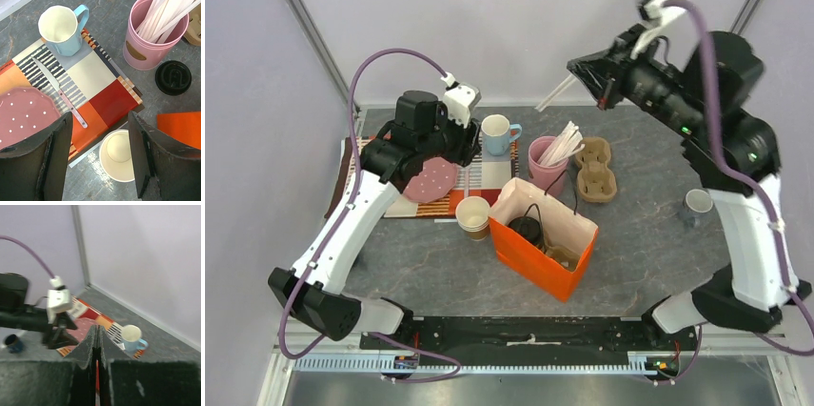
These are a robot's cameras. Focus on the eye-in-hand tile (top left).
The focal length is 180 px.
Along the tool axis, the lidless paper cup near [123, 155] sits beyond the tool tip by 6.3 cm.
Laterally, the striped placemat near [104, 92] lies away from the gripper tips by 0.7 cm to the right.
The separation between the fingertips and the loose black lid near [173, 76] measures 34.0 cm.
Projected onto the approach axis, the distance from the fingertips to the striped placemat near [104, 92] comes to 20.6 cm.
